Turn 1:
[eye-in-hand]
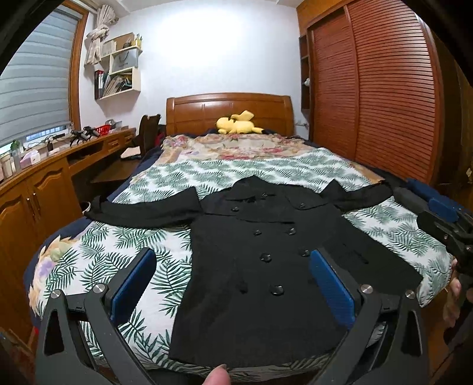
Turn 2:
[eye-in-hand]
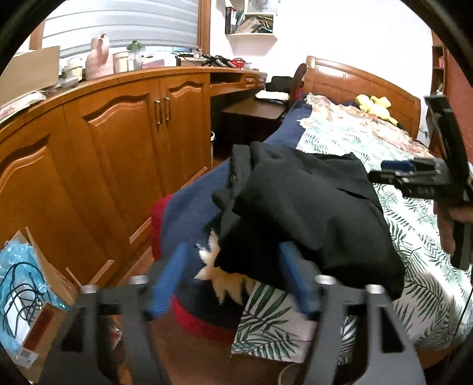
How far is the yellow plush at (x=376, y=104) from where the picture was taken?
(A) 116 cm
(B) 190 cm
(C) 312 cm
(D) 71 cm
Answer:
(A)
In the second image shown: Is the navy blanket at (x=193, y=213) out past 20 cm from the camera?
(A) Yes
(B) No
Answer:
(A)
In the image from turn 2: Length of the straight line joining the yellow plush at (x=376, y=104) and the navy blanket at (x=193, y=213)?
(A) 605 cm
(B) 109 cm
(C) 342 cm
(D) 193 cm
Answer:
(D)
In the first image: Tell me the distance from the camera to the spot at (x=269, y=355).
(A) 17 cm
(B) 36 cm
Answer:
(A)
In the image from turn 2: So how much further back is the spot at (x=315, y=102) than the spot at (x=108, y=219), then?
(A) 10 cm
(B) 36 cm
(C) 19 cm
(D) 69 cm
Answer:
(D)
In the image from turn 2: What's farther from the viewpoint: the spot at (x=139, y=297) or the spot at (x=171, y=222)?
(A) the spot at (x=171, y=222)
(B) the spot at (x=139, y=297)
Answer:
(A)
